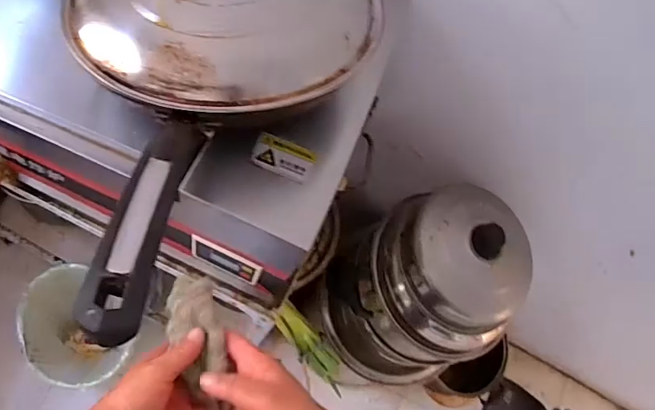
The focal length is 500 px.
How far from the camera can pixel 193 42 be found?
1.235 ft

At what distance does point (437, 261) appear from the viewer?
73.6 centimetres

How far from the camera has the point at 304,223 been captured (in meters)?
0.452

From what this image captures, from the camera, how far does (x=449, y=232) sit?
0.760 metres

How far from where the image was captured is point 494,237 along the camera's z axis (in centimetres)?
74.5

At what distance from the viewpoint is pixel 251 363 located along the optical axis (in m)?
0.373

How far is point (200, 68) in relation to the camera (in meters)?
0.364

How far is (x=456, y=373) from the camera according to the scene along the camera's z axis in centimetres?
133.8
